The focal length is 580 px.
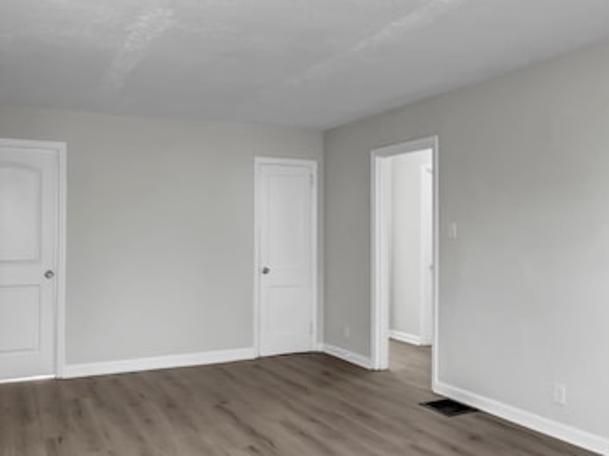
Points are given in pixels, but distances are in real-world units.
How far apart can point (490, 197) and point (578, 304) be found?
1011 mm

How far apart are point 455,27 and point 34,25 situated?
2.28 meters

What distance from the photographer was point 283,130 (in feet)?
20.4

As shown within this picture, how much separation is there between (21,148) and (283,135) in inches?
99.4

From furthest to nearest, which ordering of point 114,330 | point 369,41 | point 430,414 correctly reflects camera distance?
point 114,330, point 430,414, point 369,41

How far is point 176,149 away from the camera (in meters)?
5.70

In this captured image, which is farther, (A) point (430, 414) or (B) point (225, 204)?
(B) point (225, 204)

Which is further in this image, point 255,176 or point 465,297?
point 255,176

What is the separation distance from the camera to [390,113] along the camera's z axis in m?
5.33

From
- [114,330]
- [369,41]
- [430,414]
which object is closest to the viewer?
[369,41]

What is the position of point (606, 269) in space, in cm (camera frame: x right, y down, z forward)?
(178, 24, 341)

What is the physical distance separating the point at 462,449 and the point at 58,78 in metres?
3.72

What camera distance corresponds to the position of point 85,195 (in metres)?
5.32

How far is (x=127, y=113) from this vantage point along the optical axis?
5.42m

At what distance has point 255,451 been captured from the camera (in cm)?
348

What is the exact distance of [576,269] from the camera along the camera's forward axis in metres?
3.57

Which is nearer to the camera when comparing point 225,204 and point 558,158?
point 558,158

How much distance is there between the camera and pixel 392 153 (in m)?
5.32

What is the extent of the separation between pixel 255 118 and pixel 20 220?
233 centimetres

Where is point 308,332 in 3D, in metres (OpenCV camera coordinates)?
(0.04, 1.15, 6.36)

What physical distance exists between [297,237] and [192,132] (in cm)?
157

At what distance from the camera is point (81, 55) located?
368cm

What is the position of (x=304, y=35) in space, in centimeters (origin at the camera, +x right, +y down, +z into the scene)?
(0, -109, 333)
